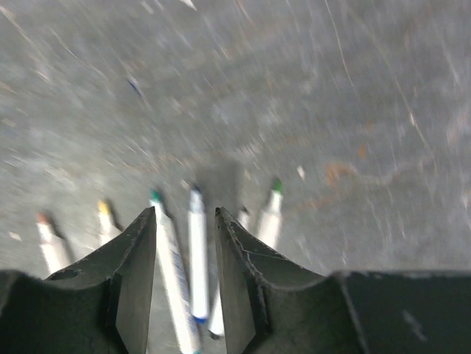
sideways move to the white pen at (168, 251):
left 11 mm
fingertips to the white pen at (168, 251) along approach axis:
9 mm
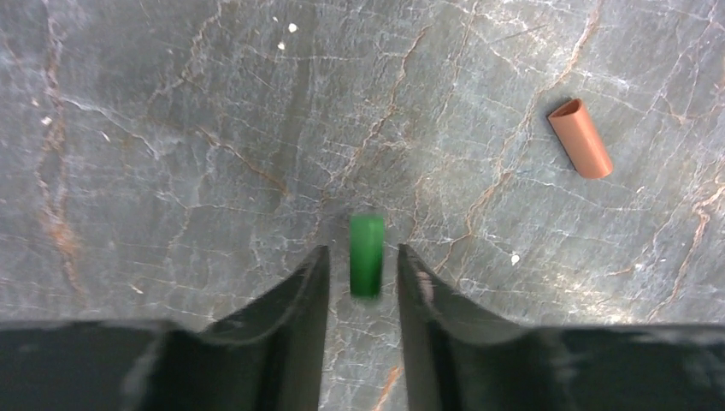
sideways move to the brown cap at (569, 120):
right 75 mm
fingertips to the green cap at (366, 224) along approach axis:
6 mm
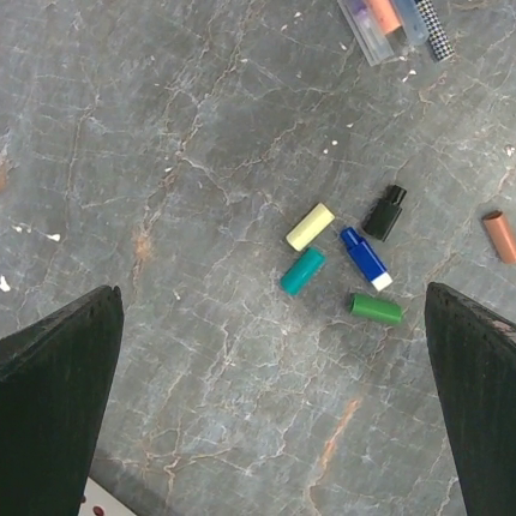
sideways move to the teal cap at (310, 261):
right 22 mm
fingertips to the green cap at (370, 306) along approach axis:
83 mm
